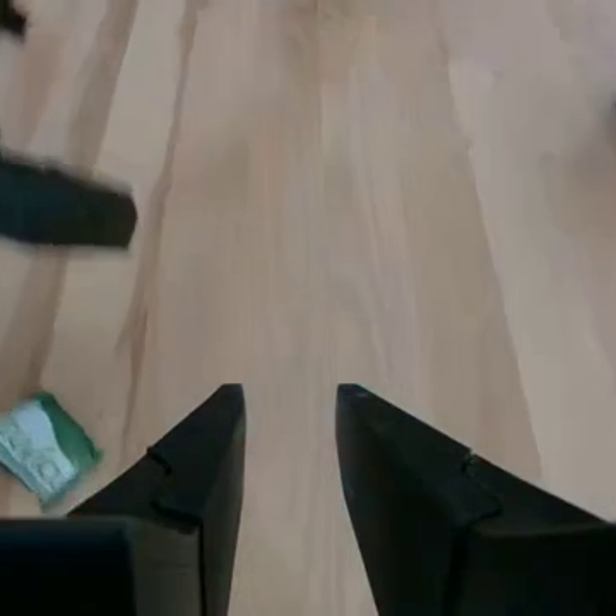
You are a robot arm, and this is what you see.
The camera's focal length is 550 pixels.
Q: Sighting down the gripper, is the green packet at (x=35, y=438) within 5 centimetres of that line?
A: No.
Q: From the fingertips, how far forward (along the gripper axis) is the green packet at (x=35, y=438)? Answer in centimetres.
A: Approx. 10.9 centimetres.
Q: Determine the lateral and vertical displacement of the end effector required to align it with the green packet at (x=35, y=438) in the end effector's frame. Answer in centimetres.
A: Left 9.8 centimetres, then down 8.0 centimetres.
